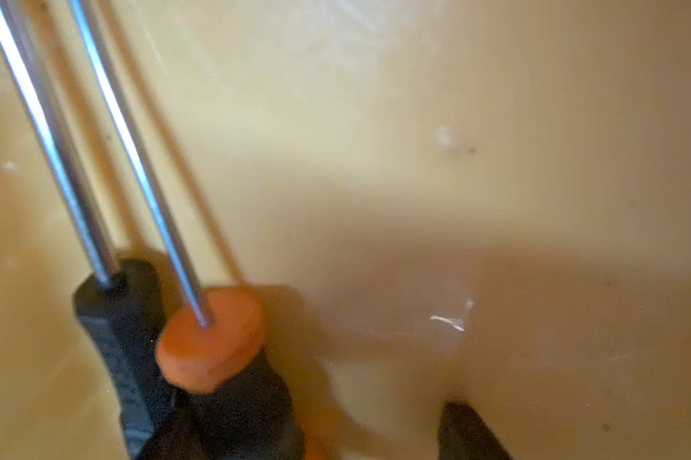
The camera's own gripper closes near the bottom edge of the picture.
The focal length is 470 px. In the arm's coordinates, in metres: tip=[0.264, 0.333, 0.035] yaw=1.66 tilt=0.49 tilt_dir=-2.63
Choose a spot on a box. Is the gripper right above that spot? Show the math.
Box: at (566, 62)
Going straight down, the gripper lands at: (326, 425)
Error right in the picture ≈ 0.038 m
Error up in the picture ≈ 0.065 m
Picture right, in the arm's axes = (cos(yaw), sin(yaw)) = (cos(1.66), sin(1.66)) = (-0.089, 0.996)
Picture up, in the arm's axes = (-sin(yaw), cos(yaw)) = (-0.996, -0.089)
Move = error right × picture right + error up × picture up = 0.038 × (-0.089, 0.996) + 0.065 × (-0.996, -0.089) = (-0.068, 0.032) m
New position = tip + move = (0.264, 0.333) + (-0.068, 0.032) = (0.196, 0.365) m
Length of the move = √((-0.068)² + 0.032²) = 0.075 m
Lined up (within 0.02 m)? 0.075 ≥ 0.02, so no
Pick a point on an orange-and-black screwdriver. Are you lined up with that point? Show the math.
Orange-and-black screwdriver: at (263, 455)
Going straight down, the gripper lands at: (326, 425)
Error right in the picture ≈ -0.010 m
Error up in the picture ≈ 0.001 m
Picture right, in the arm's axes = (cos(yaw), sin(yaw)) = (cos(1.66), sin(1.66)) = (-0.089, 0.996)
Picture up, in the arm's axes = (-sin(yaw), cos(yaw)) = (-0.996, -0.089)
Move = error right × picture right + error up × picture up = -0.010 × (-0.089, 0.996) + 0.001 × (-0.996, -0.089) = (0.000, -0.010) m
New position = tip + move = (0.264, 0.333) + (0.000, -0.010) = (0.264, 0.323) m
Length of the move = √(0.000² + (-0.010)²) = 0.010 m
Lined up (within 0.02 m)? 0.010 < 0.02, so yes
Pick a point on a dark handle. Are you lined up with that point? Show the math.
Dark handle: at (124, 330)
Going straight down, the gripper lands at: (326, 425)
Error right in the picture ≈ -0.035 m
Error up in the picture ≈ 0.022 m
Picture right, in the arm's axes = (cos(yaw), sin(yaw)) = (cos(1.66), sin(1.66)) = (-0.089, 0.996)
Picture up, in the arm's axes = (-sin(yaw), cos(yaw)) = (-0.996, -0.089)
Move = error right × picture right + error up × picture up = -0.035 × (-0.089, 0.996) + 0.022 × (-0.996, -0.089) = (-0.019, -0.037) m
New position = tip + move = (0.264, 0.333) + (-0.019, -0.037) = (0.245, 0.296) m
Length of the move = √((-0.019)² + (-0.037)²) = 0.042 m
Lined up (within 0.02 m)? 0.042 ≥ 0.02, so no
